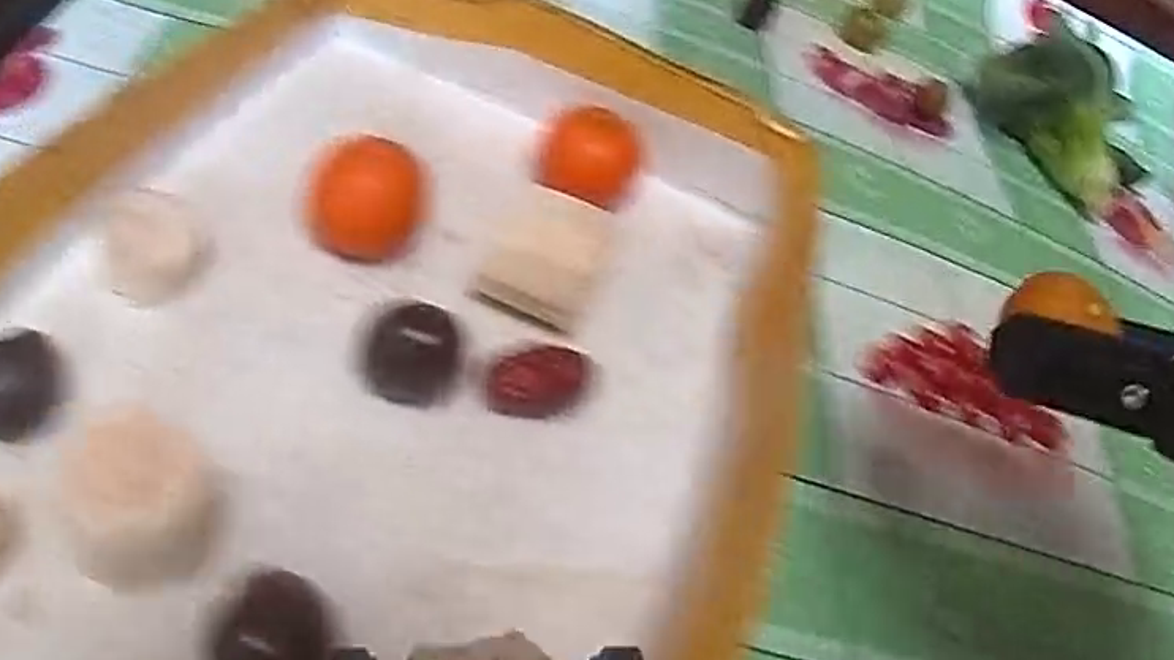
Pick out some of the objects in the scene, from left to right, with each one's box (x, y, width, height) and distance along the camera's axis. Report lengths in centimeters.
1. small orange fruit: [304, 135, 123, 128], 25.9 cm
2. dark brown round food: [361, 301, 101, 106], 23.8 cm
3. red date: [484, 343, 109, 76], 25.0 cm
4. small orange fruit: [536, 104, 106, 103], 30.0 cm
5. small orange fruit: [1000, 271, 120, 63], 18.7 cm

